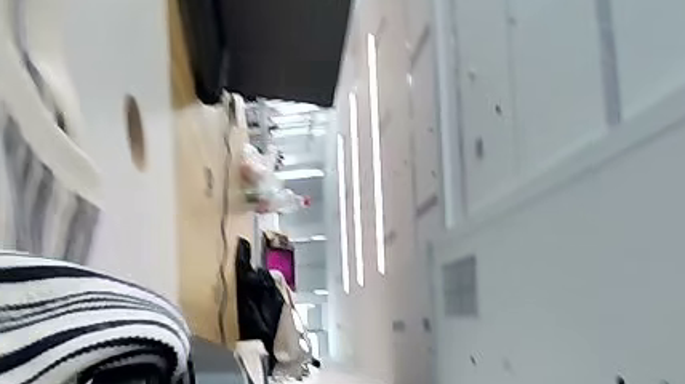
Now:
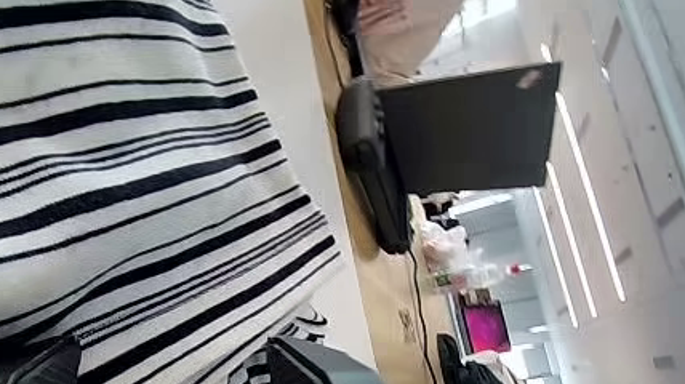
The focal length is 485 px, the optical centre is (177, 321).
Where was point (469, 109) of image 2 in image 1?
[289, 9]
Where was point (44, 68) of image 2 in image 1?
out of view
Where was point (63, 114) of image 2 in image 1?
out of view
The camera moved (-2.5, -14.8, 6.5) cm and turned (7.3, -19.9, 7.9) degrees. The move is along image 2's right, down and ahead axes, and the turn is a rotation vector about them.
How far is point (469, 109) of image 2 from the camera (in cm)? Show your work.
Match in image 1: (289, 9)
Lens distortion: small
With the camera's turn undone = (289, 9) rotated by (-7.3, 19.9, -7.9) degrees = (427, 32)
Shift in y = 32 - 109 = -77 px
Pixels from centre = 32 - 321 = -289 px
Depth = (focal length * move down - pixels from centre * move ahead) / shift = (485 * (-14.8) - (-289) * 6.5) / (-77) = (-7178 - (-1878.5)) / (-77) = -5299.5 / (-77) = 68.8 cm
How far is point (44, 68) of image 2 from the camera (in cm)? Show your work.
Match in image 1: out of view, so can't triangulate
Estimated depth ≈ 11.3 cm
